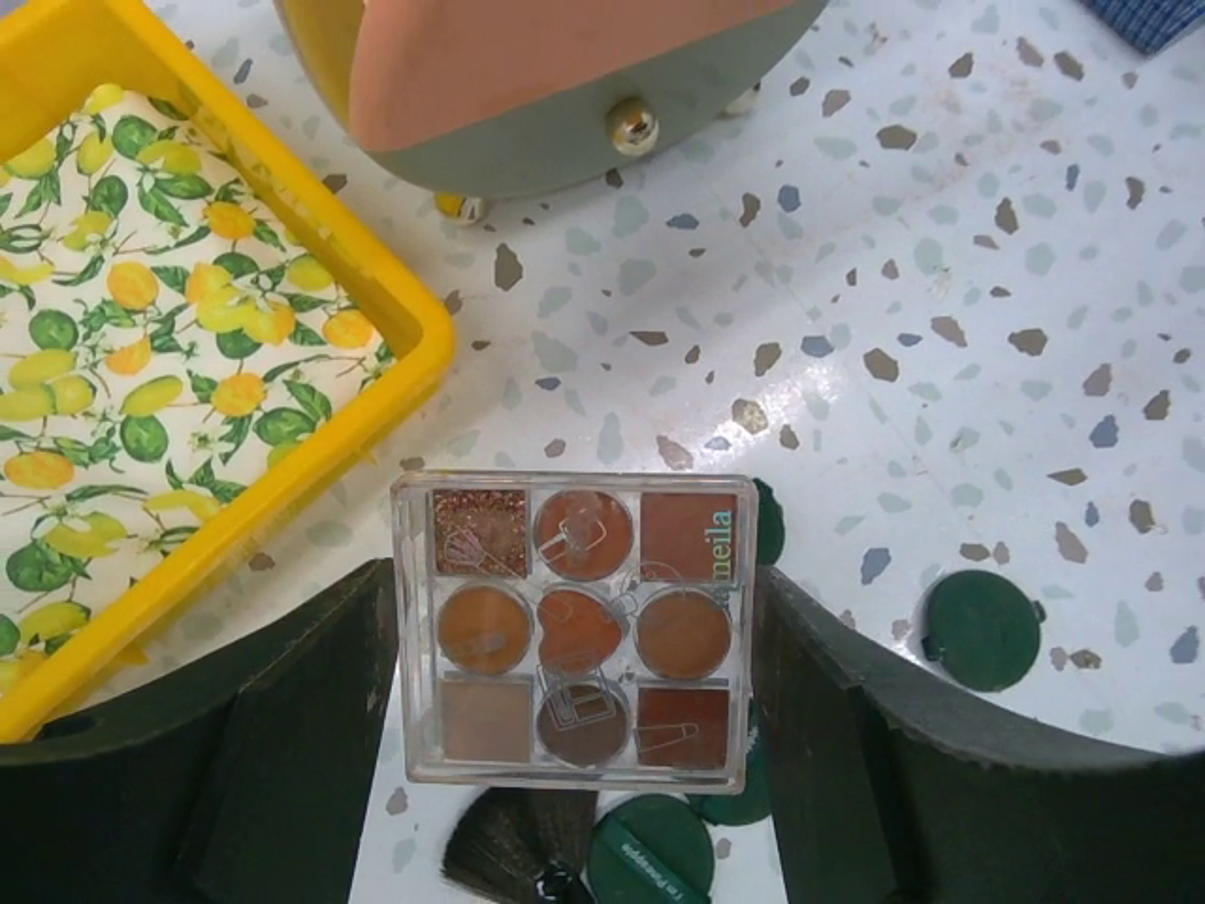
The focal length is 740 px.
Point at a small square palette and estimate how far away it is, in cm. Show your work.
Position in the image: (578, 603)
Endpoints: (570, 786), (575, 475)
Size in the image = √((575 − 570)² + (786 − 475)²) = 311 px
Actual size ≈ 6.5 cm
Distance = focal length × actual size / size in the image = 740 × 6.5 / 311 = 15.5 cm
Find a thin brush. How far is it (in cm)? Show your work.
Position in the image: (496, 855)
Endpoints: (449, 845), (586, 845)
Size in the image = 586 − 449 = 137 px
Actual size ≈ 5.5 cm
Distance = focal length × actual size / size in the image = 740 × 5.5 / 137 = 29.7 cm
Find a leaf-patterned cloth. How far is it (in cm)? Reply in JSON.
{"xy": [181, 343], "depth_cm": 31.9}
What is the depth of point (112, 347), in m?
0.317
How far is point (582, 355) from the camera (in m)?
0.353
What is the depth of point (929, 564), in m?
0.336
